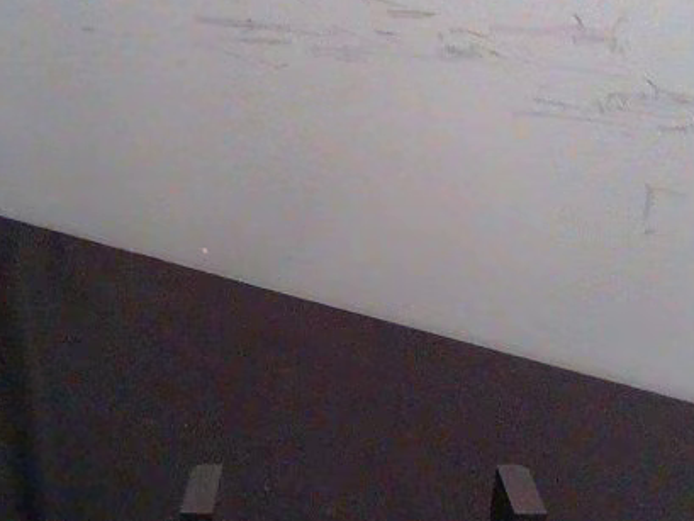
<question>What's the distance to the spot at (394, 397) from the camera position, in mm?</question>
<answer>343 millimetres.</answer>
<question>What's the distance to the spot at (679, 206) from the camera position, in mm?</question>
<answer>344 millimetres.</answer>
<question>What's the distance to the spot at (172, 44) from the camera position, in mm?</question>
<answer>393 millimetres.</answer>
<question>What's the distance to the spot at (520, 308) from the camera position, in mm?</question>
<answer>393 millimetres.</answer>
